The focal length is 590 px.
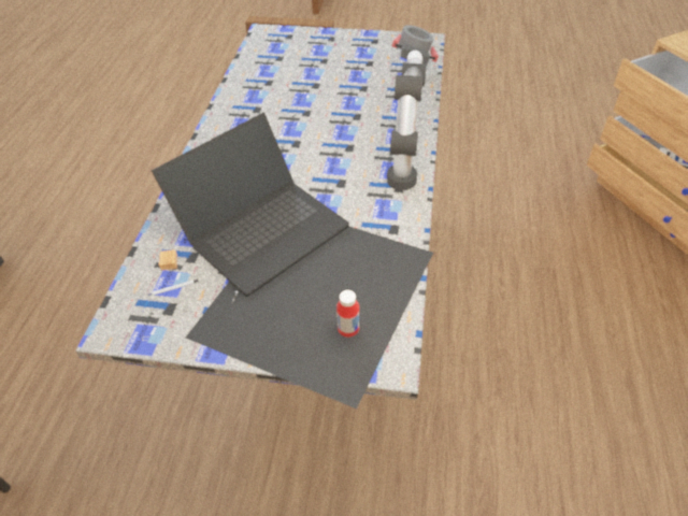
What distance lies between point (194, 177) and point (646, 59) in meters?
1.790

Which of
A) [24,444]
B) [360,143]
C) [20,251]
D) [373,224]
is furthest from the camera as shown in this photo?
[20,251]

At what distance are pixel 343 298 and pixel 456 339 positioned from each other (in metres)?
1.047

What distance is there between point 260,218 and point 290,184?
146 millimetres

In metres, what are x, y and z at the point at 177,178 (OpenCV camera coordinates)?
(-0.387, -0.184, 1.369)

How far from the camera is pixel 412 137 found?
1.449 metres

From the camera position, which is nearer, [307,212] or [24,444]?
[307,212]

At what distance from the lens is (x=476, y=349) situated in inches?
81.94

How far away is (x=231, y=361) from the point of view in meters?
1.205

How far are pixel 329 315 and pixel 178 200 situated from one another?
1.482 feet

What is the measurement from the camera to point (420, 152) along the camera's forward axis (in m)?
1.657

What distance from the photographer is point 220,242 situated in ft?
4.648

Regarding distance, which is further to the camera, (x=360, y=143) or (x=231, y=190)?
(x=360, y=143)

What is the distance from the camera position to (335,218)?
1.465 meters

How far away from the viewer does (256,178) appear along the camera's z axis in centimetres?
149.2

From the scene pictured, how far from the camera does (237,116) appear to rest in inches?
70.65

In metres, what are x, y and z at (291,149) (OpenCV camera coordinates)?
(-0.149, -0.308, 1.677)
